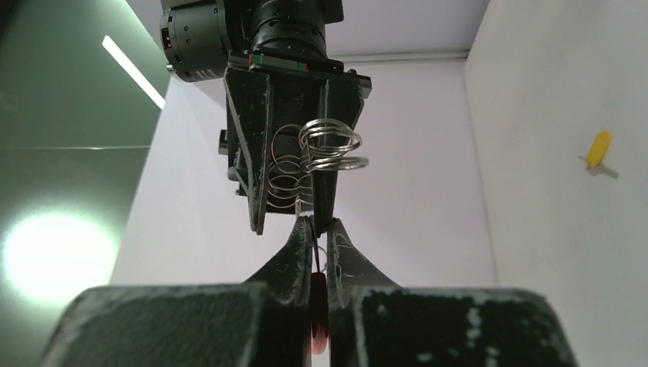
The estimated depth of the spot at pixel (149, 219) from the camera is 85.3 cm.
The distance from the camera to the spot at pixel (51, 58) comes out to 137.9 cm.
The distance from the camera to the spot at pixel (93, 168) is 117.5 cm.
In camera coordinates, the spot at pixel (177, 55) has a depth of 24.5 cm.
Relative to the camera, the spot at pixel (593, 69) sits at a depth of 42.9 cm.
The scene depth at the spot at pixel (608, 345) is 40.7 cm.
